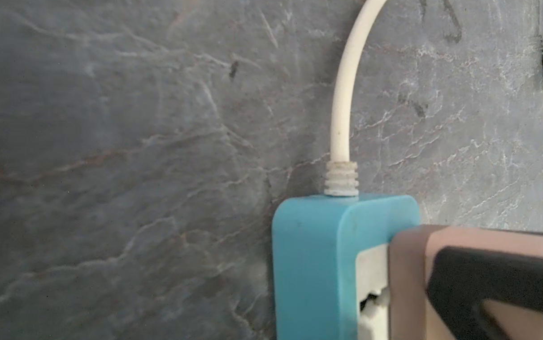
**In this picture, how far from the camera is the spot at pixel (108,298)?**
Estimated at 3.4 inches.

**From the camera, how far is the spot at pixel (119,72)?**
Maybe 3.5 inches.

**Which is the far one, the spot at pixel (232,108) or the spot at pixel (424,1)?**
The spot at pixel (424,1) is the more distant one.

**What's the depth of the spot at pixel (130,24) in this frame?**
About 3.6 inches from the camera.

